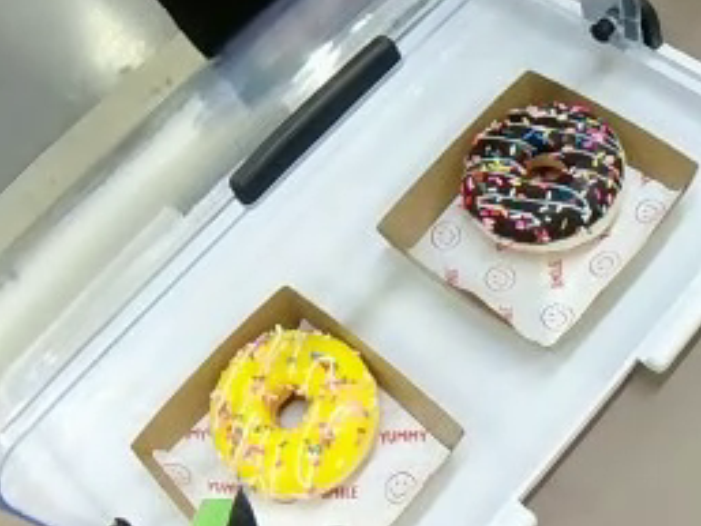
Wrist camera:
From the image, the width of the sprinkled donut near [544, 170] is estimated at 9.0 cm.
